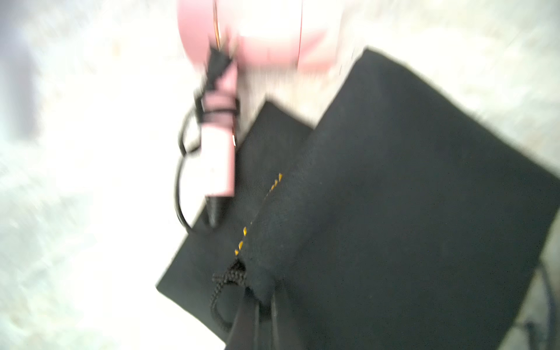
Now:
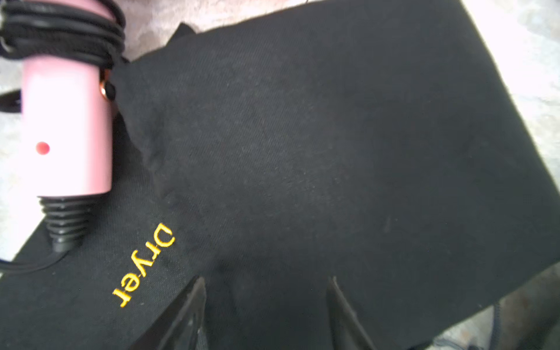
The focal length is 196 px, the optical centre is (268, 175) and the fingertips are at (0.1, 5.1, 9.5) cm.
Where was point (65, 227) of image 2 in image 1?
[214, 213]
